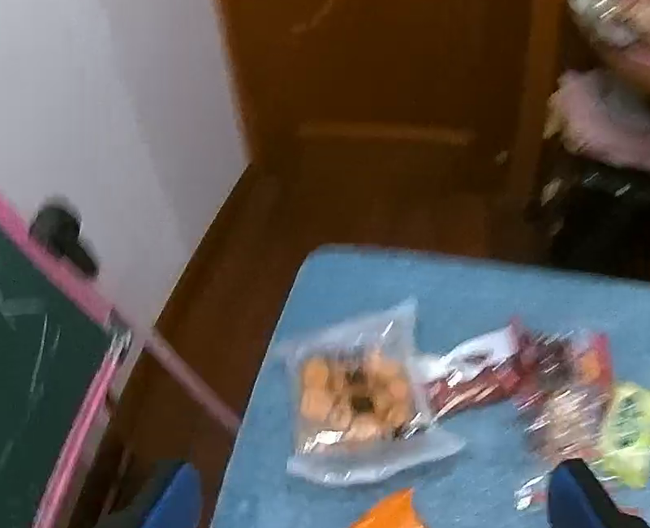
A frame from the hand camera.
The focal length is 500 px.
the point at (x=105, y=152) depth (from camera): 38.5 in
dist the point at (x=327, y=357) to the point at (x=105, y=152): 33.8 in
distance between the point at (x=520, y=198) and the point at (x=402, y=6): 27.9 in
depth reading for the point at (x=402, y=6): 47.2 in
